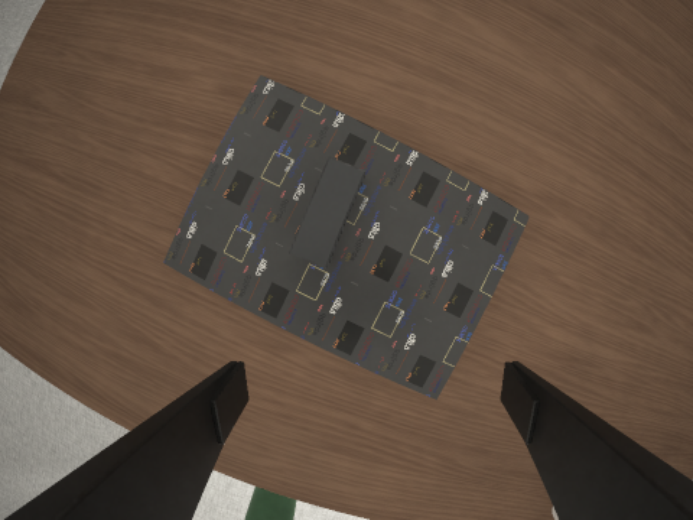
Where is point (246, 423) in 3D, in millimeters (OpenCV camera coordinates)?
(-73, 116, 258)

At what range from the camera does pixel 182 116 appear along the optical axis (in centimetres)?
24.8

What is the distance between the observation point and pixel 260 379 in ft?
0.841

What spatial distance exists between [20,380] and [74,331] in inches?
52.24

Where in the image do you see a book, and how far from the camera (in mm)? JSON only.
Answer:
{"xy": [386, 254], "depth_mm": 242}

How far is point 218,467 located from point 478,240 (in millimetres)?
251

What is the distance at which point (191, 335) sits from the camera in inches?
10.04

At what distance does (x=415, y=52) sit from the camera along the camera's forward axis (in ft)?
0.809

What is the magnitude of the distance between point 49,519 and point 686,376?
0.435 metres

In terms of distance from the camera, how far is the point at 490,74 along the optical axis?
24.7 centimetres

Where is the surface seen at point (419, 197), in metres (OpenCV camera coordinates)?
(0.045, -0.039, 0.240)

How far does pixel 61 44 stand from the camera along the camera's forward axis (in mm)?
244

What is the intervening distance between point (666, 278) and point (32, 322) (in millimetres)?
538

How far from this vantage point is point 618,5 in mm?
243

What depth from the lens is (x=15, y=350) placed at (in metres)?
0.255
